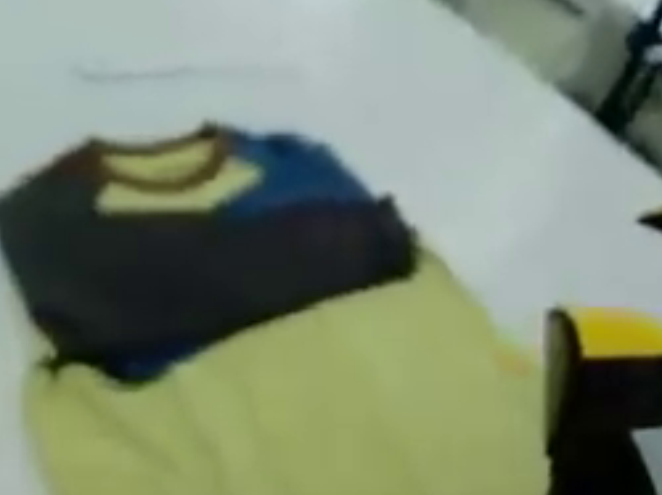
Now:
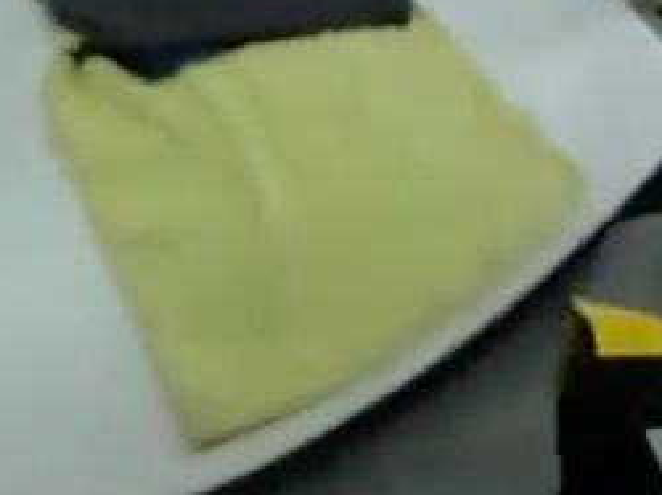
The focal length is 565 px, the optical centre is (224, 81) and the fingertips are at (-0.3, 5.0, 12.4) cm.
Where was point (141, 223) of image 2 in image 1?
out of view
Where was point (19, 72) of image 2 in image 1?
out of view
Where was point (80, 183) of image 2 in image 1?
out of view
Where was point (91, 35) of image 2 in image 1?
[68, 340]
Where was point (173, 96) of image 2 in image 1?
[158, 407]
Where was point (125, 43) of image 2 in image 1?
[106, 345]
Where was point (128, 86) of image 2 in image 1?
[110, 396]
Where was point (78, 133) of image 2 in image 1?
[59, 455]
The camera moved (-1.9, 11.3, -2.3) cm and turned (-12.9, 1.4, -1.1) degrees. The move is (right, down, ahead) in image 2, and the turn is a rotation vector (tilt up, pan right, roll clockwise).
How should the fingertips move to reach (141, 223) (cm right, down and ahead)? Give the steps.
Same point in image 1: out of view, so can't triangulate
Depth ≈ 28.5 cm
Right of the camera ≈ -4.3 cm
Down from the camera ≈ 7.4 cm
From the fingertips = (right, down, depth) − fingertips = (-4.3, 7.4, 28.5) − (-0.3, 5.0, 12.4) = (-4.0, 2.4, 16.1) cm
Between the fingers? no
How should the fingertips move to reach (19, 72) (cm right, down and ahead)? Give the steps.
Same point in image 1: out of view, so can't triangulate
Depth ≈ 33.8 cm
Right of the camera ≈ -12.8 cm
Down from the camera ≈ -0.5 cm
From the fingertips = (right, down, depth) − fingertips = (-12.8, -0.5, 33.8) − (-0.3, 5.0, 12.4) = (-12.5, -5.5, 21.4) cm
Between the fingers? no
